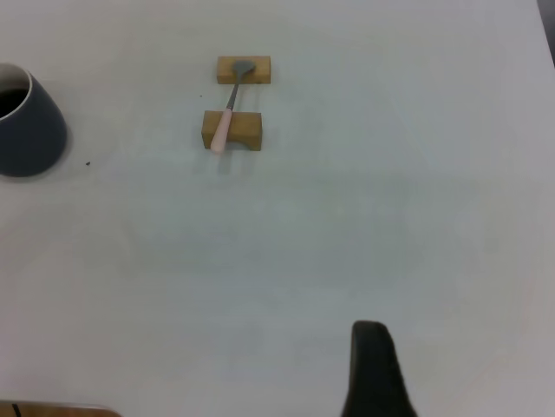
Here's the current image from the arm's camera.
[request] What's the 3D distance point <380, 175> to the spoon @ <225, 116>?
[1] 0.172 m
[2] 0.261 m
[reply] [1] 0.172 m
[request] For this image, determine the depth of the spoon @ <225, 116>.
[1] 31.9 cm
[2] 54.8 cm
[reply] [2] 54.8 cm
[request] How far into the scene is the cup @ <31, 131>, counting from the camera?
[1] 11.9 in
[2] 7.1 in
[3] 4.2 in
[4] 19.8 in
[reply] [4] 19.8 in
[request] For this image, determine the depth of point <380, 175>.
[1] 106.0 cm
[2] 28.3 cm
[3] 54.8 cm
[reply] [3] 54.8 cm
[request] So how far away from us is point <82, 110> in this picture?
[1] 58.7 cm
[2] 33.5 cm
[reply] [1] 58.7 cm
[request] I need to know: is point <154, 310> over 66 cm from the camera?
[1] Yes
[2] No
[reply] [2] No
